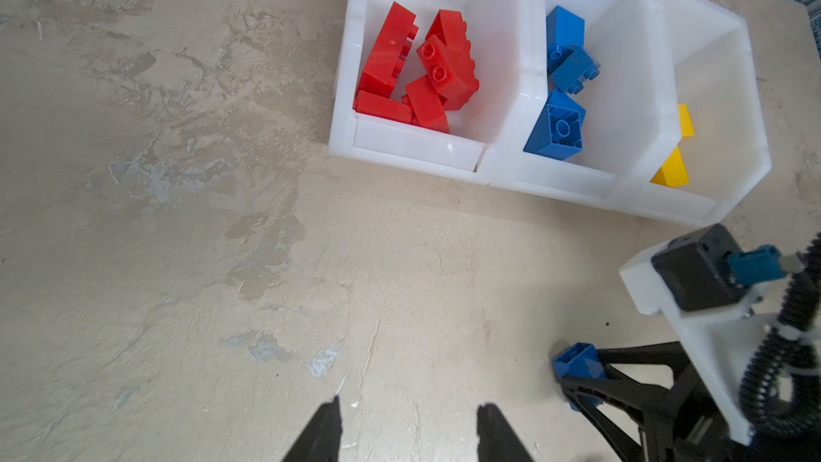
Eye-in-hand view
If this photo were mirrored horizontally, would the small yellow brick at (673, 177) appear to the right or left of the red lego at (392, 45)?
left
In image coordinates where x increases rightward, what sign, positive or negative, does the horizontal displacement from the red lego at (392, 45) to the blue lego at (578, 361) have?
positive
